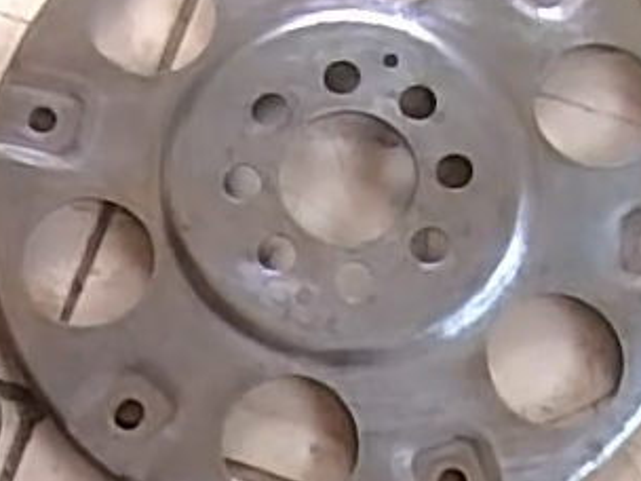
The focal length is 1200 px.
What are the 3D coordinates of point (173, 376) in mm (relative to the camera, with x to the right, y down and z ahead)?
(-52, 48, 422)

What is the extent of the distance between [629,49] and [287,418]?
188 millimetres

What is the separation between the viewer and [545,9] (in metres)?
0.461

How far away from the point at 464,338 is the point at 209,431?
0.096 metres

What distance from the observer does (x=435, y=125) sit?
0.444m

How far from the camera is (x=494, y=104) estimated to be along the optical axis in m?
0.448

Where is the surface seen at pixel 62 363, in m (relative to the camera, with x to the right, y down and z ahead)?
(-0.092, 0.044, 0.426)

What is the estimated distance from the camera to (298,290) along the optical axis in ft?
1.404

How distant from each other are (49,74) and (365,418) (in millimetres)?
176

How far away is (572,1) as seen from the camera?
0.461 m

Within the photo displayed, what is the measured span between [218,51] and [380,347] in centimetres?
12.7

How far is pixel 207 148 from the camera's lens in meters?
0.441

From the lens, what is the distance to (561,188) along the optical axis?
1.452 feet

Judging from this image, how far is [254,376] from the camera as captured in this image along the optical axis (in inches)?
16.68

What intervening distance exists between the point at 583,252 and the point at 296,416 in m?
0.118

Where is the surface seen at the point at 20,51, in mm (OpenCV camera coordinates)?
(-113, -71, 457)

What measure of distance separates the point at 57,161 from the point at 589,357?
0.682ft

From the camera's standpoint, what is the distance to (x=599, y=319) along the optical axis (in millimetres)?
431
